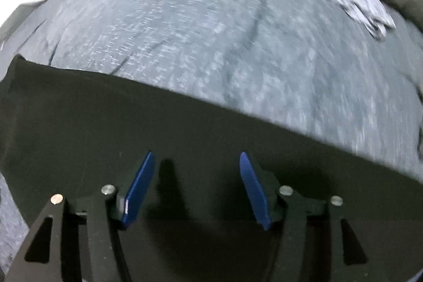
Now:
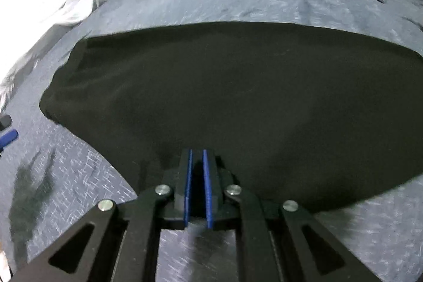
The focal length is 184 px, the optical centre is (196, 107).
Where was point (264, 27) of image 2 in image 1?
[138, 97]
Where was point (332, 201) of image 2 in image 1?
on the gripper
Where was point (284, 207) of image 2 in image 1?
on the gripper
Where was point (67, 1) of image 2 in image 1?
out of view
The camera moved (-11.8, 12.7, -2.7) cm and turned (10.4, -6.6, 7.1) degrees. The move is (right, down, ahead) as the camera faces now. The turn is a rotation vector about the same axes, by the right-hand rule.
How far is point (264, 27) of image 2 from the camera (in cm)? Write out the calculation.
Match in image 1: (138, 97)
Lens distortion: too large to triangulate
Depth ≈ 20.2 cm
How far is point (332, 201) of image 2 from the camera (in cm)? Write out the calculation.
Match in image 1: it moves with the camera, so can't triangulate
Depth ≈ 9.7 cm
